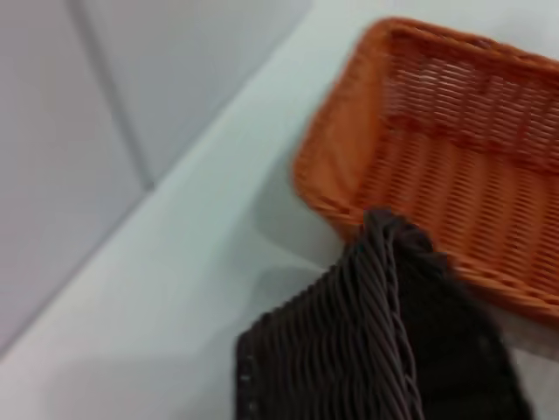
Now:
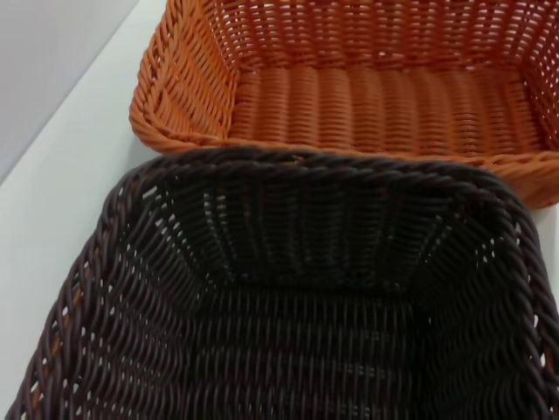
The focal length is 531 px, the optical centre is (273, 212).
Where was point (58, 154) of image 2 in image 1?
[252, 117]
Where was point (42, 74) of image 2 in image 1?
[254, 47]
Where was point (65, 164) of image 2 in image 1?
[257, 126]
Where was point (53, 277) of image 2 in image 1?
[241, 217]
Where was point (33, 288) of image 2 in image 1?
[224, 221]
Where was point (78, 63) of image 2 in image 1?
[278, 41]
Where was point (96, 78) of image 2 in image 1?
[289, 56]
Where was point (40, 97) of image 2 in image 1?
[248, 66]
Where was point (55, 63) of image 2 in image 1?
[265, 39]
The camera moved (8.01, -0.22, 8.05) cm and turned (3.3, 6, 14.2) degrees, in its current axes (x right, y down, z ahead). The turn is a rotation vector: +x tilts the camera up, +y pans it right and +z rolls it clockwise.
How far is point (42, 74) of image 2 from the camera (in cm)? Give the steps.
Same point in image 1: (254, 47)
Lens distortion: small
With the camera's turn undone = (254, 47) rotated by (-3.3, -6, -14.2) degrees = (163, 94)
Disparity in x = 163 - 42 = 121 px
Pixels from centre = 163 - 273 = -110 px
Depth = (focal length * move right - pixels from centre * move ahead) / disparity = (531 * 8.01 - (-110) * 8.05) / 121 = (4253.31 - (-885.5)) / 121 = 5138.81 / 121 = 42.5 cm
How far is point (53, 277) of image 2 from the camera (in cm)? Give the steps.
Same point in image 1: (241, 217)
Lens distortion: small
With the camera's turn undone = (241, 217) rotated by (-3.3, -6, -14.2) degrees = (191, 262)
Disparity in x = 191 - 53 = 138 px
Pixels from centre = 191 - 273 = -82 px
Depth = (focal length * move right - pixels from centre * move ahead) / disparity = (531 * 8.01 - (-82) * 8.05) / 138 = (4253.31 - (-660.1)) / 138 = 4913.41 / 138 = 35.6 cm
